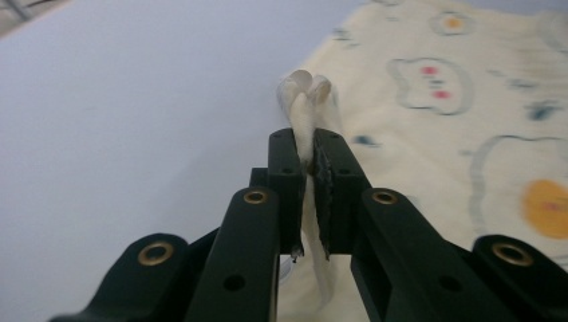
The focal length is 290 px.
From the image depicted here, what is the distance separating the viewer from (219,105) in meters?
0.205

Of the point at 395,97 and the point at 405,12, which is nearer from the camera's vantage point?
the point at 395,97

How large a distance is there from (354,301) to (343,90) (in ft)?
0.443

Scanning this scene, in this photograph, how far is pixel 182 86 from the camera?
21.5 centimetres

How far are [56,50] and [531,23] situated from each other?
0.386m

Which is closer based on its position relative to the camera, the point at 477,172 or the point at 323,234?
the point at 323,234

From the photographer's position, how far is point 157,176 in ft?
0.595

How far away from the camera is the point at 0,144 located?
0.197 metres

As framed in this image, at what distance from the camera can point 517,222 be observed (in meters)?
0.158

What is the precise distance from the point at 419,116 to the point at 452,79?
4.3cm

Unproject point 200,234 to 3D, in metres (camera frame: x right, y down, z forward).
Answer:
(-0.047, 0.041, 0.163)

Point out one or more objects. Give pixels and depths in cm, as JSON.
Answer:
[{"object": "cloth", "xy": [436, 101], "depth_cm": 19.8}]

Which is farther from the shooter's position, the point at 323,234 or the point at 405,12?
the point at 405,12

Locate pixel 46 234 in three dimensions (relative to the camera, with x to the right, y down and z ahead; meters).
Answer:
(-0.137, 0.042, 0.166)

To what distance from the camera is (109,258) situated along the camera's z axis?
0.159 meters

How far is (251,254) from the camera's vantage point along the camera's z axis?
0.058m

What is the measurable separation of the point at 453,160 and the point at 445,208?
1.29 inches

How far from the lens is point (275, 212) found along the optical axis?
0.234 ft
